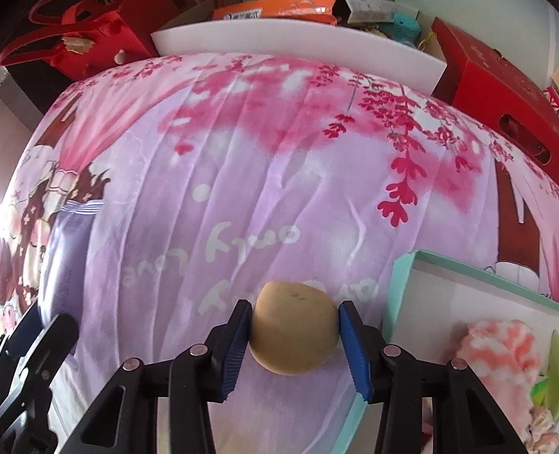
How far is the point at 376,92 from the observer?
0.19 m

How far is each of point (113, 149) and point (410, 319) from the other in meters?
0.29

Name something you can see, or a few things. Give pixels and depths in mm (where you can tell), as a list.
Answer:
- round tan foam ball [294, 327]: 103 mm
- pink fluffy toy [498, 349]
- teal-rimmed shallow box [398, 280]: 113 mm

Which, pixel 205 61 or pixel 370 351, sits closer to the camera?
pixel 370 351

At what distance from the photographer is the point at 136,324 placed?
12.8 centimetres

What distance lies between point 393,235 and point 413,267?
0.03m

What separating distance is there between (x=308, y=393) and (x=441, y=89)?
403 millimetres

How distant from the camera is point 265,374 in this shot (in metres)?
0.12

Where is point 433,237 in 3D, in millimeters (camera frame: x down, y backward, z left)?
(6, -140, -109)

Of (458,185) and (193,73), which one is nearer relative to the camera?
(458,185)

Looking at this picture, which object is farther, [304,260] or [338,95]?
[338,95]

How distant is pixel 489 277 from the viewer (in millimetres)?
102

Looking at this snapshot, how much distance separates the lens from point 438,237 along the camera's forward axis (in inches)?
5.52

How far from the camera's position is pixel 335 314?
0.11m

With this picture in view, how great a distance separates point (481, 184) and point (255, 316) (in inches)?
8.50

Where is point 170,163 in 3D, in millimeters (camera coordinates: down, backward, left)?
(-52, -168, 87)

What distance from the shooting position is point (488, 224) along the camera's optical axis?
0.14m

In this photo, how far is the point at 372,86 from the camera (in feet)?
0.63
